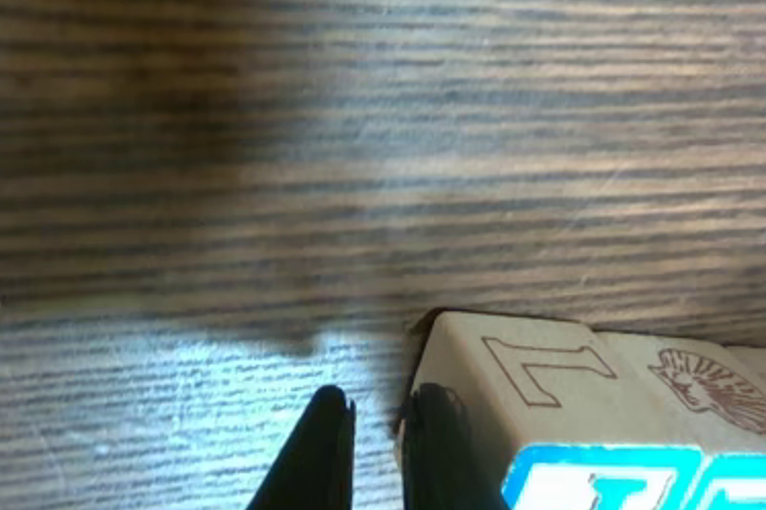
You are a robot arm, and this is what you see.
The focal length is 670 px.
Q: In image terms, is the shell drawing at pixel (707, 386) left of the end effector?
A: Nope
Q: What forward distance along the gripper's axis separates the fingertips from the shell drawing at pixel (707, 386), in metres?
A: 0.012
